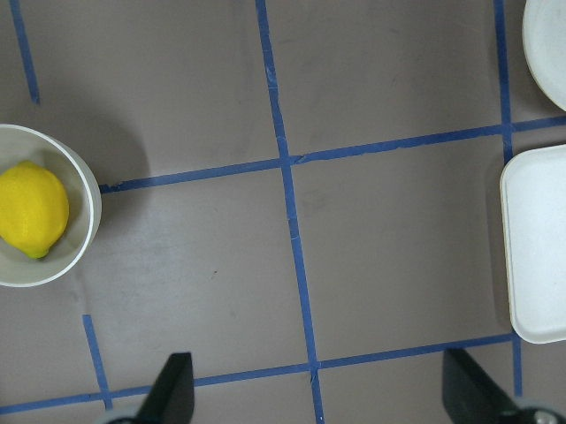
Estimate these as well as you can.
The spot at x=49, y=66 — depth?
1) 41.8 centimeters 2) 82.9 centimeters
1

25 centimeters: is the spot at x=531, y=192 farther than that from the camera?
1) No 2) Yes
2

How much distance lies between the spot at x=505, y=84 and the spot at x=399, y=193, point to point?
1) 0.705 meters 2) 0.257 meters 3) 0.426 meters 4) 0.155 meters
4

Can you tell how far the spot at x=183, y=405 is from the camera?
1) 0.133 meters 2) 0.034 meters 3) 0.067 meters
1

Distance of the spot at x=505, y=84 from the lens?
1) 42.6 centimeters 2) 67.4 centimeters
1

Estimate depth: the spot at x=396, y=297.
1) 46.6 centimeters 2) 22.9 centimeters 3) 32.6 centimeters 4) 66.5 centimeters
1

